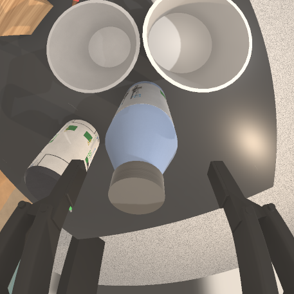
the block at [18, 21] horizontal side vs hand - left
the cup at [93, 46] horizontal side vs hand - left
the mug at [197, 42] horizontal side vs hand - right
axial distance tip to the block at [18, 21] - 9.7 cm
